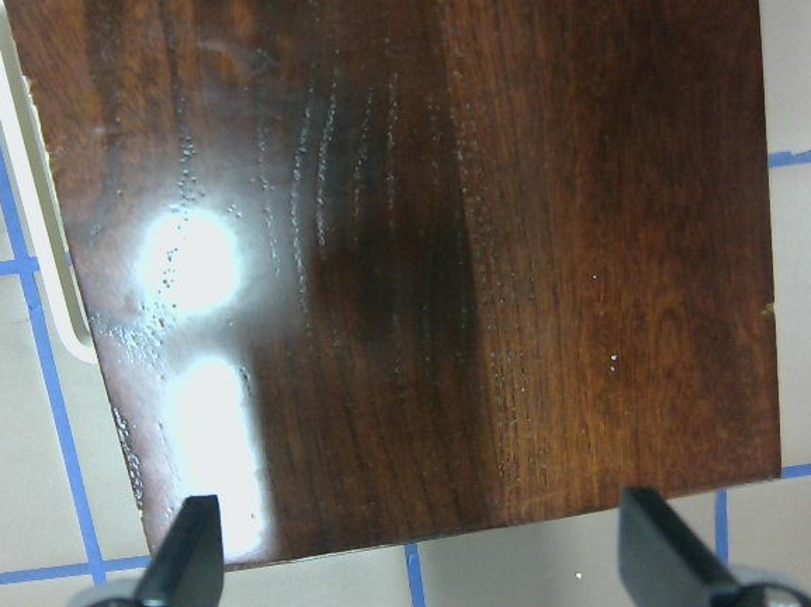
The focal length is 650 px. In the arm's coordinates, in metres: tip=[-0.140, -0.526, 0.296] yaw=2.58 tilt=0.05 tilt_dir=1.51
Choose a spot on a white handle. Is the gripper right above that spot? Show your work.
White handle: at (56, 291)
Spot straight below the gripper: (393, 383)
Gap right in the picture ~ -0.167 m
Gap up in the picture ~ 0.024 m
Picture right, in the arm's axes = (cos(yaw), sin(yaw)) = (cos(2.58), sin(2.58)) = (-0.846, 0.533)
Picture up, in the arm's axes = (-sin(yaw), cos(yaw)) = (-0.533, -0.846)
Move = gap right * picture right + gap up * picture up = -0.167 * (-0.846, 0.533) + 0.024 * (-0.533, -0.846) = (0.128, -0.109) m
New position = tip + move = (-0.140, -0.526) + (0.128, -0.109) = (-0.012, -0.635) m
Length of the move = sqrt(0.128**2 + (-0.109)**2) = 0.168 m
Lined up (within 0.02 m)? 0.168 >= 0.02, so no
